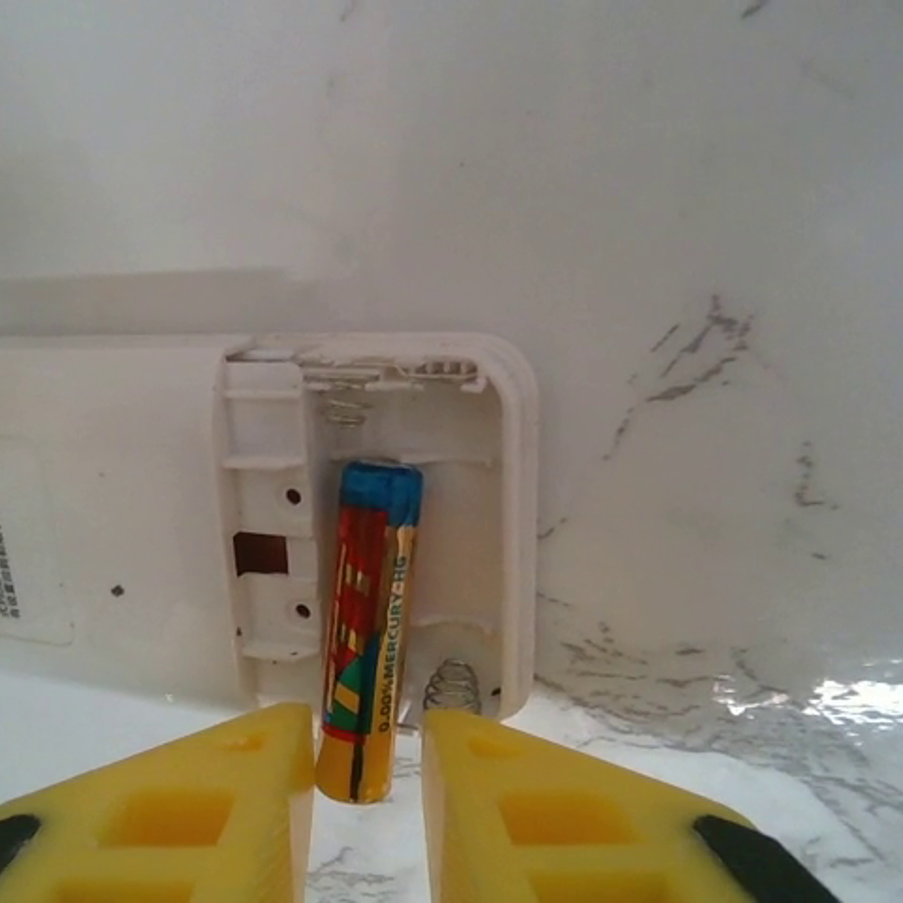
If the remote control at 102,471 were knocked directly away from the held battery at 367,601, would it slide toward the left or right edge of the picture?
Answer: left
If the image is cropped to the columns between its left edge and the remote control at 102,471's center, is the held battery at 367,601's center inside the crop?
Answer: no
